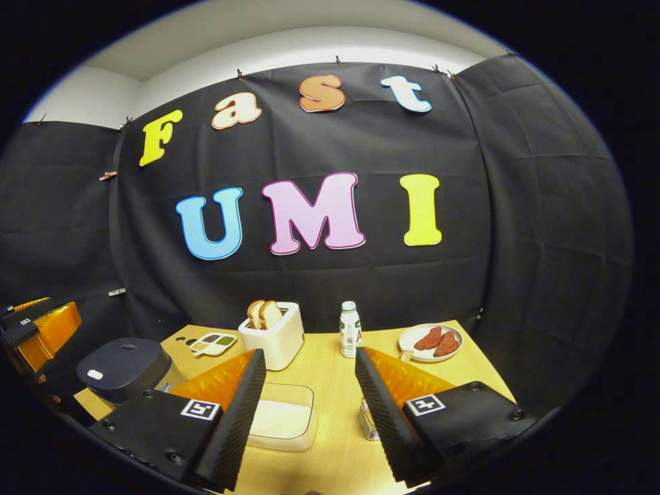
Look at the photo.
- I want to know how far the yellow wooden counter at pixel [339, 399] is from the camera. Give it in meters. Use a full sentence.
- The distance between the lens and the yellow wooden counter at pixel [339, 399] is 0.390 m.
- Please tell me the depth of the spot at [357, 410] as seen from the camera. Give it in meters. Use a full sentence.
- The scene depth at the spot at [357, 410] is 0.348 m.
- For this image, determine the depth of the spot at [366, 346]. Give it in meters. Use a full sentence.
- The z-distance from the camera to the spot at [366, 346] is 0.627 m.
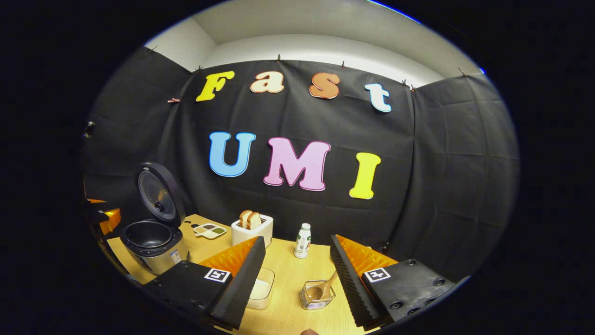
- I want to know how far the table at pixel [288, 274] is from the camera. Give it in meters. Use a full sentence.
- The distance between the lens and the table at pixel [288, 274] is 0.431 m.
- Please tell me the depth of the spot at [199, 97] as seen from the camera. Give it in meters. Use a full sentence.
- The scene depth at the spot at [199, 97] is 0.821 m.
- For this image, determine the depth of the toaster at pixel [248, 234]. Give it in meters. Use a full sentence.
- The z-distance from the camera to the toaster at pixel [248, 234] is 0.496 m.
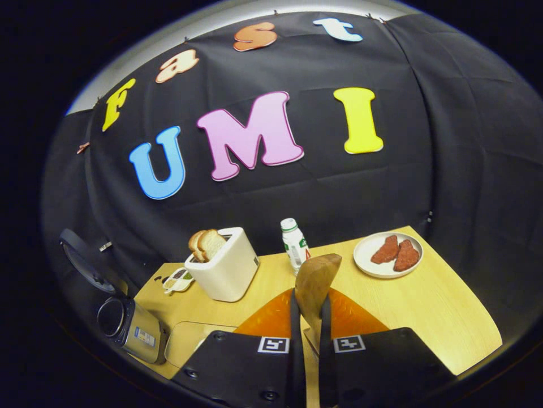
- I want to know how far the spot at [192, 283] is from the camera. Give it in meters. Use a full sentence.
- The distance between the lens and the spot at [192, 283] is 0.569 m.
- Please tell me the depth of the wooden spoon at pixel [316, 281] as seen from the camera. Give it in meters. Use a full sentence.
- The scene depth at the wooden spoon at pixel [316, 281] is 0.104 m.
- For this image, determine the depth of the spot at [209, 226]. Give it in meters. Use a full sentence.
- The z-distance from the camera to the spot at [209, 226] is 0.734 m.
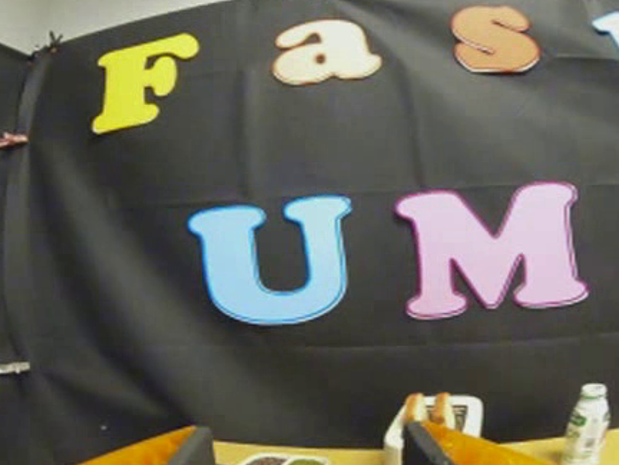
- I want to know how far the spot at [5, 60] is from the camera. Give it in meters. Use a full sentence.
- The distance between the lens and the spot at [5, 60] is 0.977 m.
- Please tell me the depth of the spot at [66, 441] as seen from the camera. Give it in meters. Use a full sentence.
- The scene depth at the spot at [66, 441] is 0.945 m.
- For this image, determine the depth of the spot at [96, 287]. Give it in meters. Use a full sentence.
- The z-distance from the camera to the spot at [96, 287] is 0.927 m.
